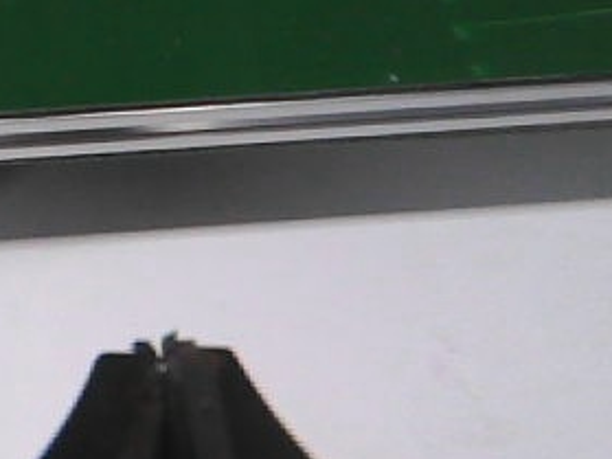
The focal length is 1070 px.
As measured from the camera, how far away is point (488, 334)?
0.362 metres

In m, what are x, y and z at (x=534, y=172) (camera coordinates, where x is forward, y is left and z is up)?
(0.398, -0.080, 0.021)

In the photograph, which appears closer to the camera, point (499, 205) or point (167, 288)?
point (167, 288)

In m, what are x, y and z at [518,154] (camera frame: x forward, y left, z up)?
(0.401, -0.076, 0.027)

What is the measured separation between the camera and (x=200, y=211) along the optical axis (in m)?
0.369

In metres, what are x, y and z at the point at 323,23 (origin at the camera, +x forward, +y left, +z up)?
(0.325, -0.005, 0.062)

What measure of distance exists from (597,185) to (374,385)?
4.58 inches

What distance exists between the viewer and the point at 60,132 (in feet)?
0.983

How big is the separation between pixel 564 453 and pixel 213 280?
4.69 inches

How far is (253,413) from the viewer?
0.104 meters

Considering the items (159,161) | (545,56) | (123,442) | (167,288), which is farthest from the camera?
(159,161)

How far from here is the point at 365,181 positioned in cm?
38.5

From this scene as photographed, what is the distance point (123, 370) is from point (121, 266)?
243 mm

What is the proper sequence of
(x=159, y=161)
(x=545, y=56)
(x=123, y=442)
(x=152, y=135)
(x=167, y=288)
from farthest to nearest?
(x=159, y=161) > (x=167, y=288) > (x=545, y=56) > (x=152, y=135) > (x=123, y=442)

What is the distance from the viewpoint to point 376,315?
1.177ft

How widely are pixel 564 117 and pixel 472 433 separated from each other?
0.100 metres

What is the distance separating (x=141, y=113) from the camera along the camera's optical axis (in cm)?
30.1

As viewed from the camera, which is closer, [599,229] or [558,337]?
[558,337]

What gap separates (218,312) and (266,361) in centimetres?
2.2

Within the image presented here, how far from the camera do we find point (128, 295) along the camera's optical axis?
0.348m

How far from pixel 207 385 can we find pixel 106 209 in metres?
0.261

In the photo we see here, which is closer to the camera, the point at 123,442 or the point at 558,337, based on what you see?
the point at 123,442

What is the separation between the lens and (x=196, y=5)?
12.68 inches
